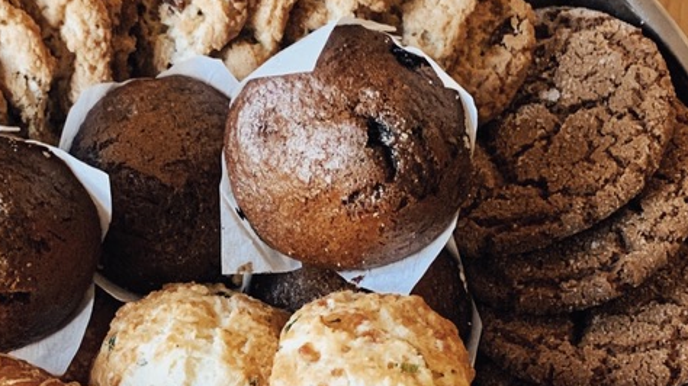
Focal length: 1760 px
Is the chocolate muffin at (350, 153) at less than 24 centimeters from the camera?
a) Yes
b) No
b
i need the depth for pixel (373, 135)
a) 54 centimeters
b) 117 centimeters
a
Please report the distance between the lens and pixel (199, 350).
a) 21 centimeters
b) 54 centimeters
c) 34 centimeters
b
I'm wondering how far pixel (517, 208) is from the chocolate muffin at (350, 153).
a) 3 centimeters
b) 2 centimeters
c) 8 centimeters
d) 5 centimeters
c
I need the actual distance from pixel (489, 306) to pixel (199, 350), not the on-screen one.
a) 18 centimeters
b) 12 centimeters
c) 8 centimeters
b
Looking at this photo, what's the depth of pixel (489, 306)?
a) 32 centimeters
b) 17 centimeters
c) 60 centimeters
c
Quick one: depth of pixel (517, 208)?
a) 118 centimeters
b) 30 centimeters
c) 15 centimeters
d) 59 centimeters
d
